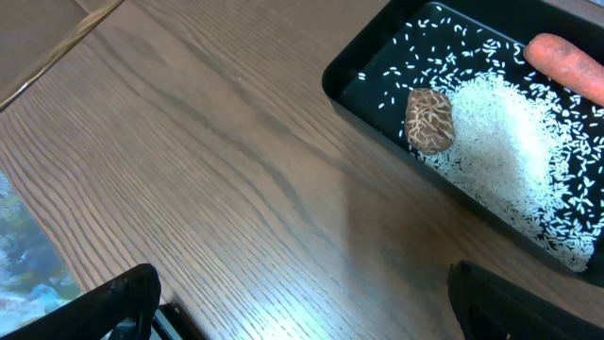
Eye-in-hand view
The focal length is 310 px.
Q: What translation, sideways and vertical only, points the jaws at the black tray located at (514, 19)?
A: 19.8 centimetres right and 7.4 centimetres up
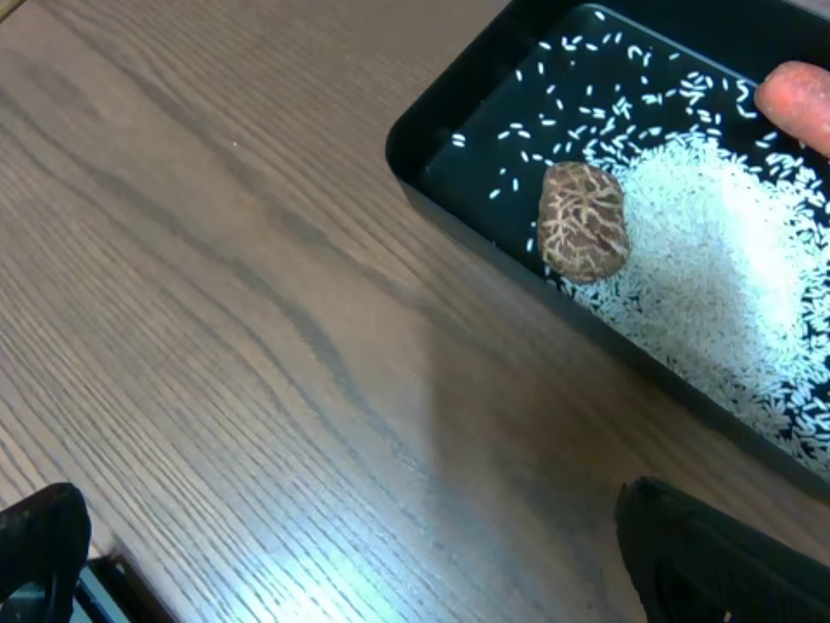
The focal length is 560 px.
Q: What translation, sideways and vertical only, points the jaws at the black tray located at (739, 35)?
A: 19.8 centimetres right and 7.4 centimetres up
